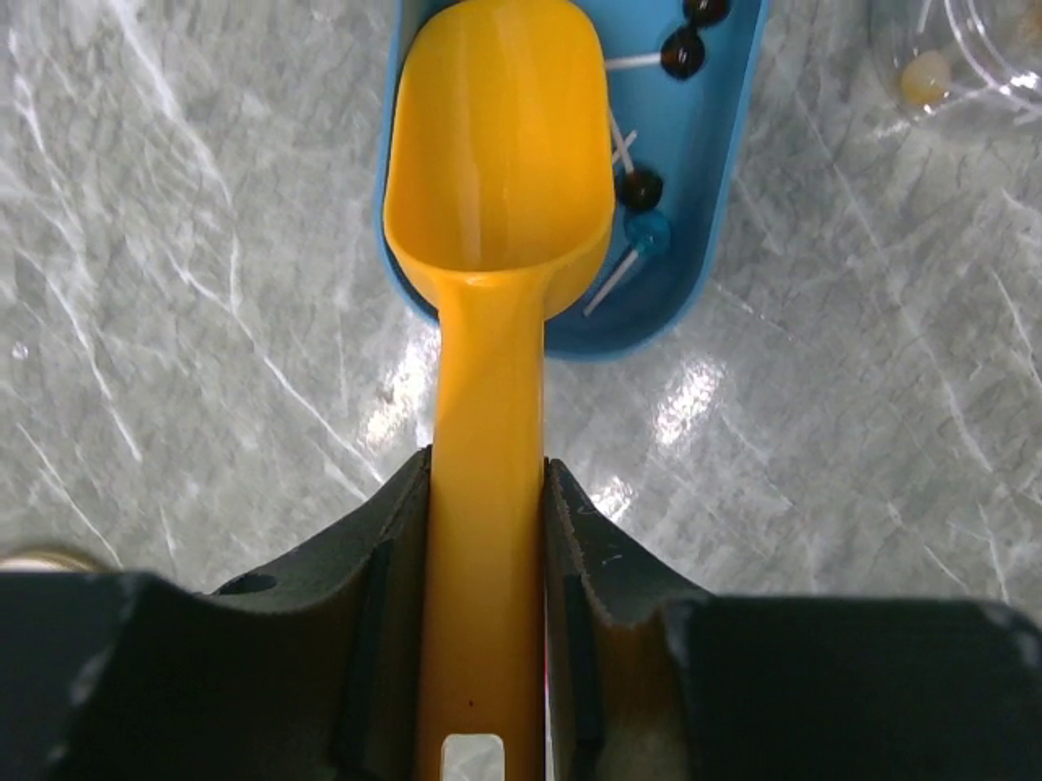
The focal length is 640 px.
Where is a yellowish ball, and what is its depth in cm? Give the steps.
Position in the image: (927, 74)
Endpoints: (925, 52), (925, 106)
Apparent size = 106 - 52 = 54 px
Physical size ≈ 1.6 cm
Distance = focal length · physical size / apparent size = 640 · 1.6 / 54 = 19.0 cm
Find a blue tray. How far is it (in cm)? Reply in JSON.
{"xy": [697, 179], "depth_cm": 20.6}
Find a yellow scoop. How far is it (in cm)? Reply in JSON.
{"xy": [497, 147], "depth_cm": 16.3}
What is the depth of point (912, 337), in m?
0.226
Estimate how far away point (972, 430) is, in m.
0.232
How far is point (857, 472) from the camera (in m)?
0.241
